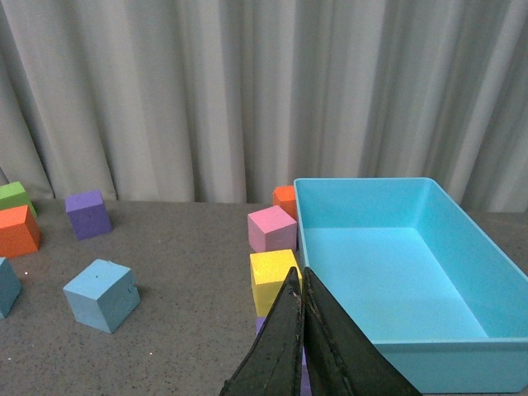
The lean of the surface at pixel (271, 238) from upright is 0°.
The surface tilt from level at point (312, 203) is 85°.
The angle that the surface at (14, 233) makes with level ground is 88°.
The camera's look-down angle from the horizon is 30°.
